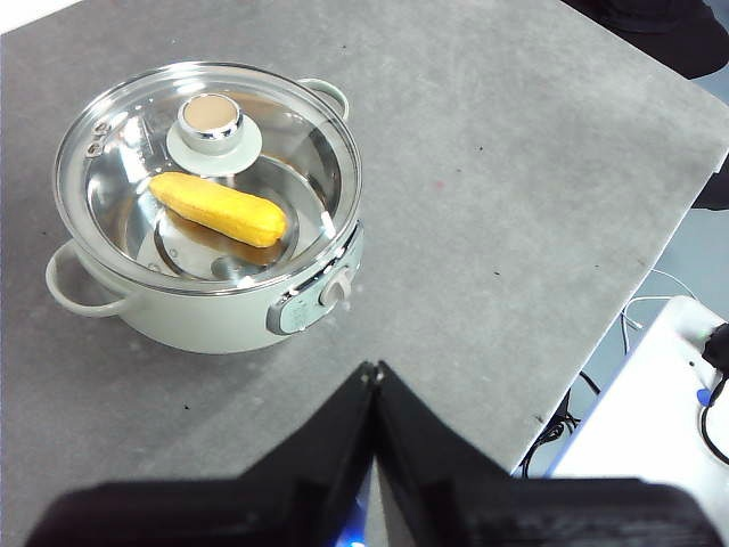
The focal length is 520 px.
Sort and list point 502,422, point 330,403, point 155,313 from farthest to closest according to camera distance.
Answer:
1. point 502,422
2. point 155,313
3. point 330,403

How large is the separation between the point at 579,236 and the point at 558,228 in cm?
2.5

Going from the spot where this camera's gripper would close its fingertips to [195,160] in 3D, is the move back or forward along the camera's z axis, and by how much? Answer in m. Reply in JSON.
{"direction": "forward", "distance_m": 0.255}

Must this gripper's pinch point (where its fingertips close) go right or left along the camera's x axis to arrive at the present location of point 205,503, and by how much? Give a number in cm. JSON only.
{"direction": "left", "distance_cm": 1.7}

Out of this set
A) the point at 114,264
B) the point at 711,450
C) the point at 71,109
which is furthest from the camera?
the point at 71,109

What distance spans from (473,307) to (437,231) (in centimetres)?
9.9

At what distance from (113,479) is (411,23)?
694 mm

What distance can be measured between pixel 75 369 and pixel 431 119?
497 millimetres

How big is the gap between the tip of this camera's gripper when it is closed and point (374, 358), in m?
0.38

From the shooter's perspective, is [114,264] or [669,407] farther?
[669,407]

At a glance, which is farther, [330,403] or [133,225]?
[133,225]

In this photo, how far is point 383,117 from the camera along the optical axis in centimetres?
66.9

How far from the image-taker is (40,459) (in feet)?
1.40

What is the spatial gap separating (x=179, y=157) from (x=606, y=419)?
500 mm

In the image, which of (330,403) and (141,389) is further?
(141,389)

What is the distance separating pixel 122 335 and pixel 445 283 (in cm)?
32.6

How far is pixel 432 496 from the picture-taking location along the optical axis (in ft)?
0.21

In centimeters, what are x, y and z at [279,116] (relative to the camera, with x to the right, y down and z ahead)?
(-8.7, -14.7, 48.3)

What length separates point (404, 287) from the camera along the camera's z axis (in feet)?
1.81

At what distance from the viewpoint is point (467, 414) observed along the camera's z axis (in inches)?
19.47

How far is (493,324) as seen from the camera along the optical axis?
0.55m

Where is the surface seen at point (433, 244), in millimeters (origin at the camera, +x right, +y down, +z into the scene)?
(68, -34, 585)

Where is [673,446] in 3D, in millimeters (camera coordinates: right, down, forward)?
(315, 180, 545)

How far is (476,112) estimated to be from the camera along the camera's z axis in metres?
0.70

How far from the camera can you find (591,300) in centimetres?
57.3

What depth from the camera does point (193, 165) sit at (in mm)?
387

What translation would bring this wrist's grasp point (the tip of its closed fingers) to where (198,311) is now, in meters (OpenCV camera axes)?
(-0.131, 0.001, 0.259)
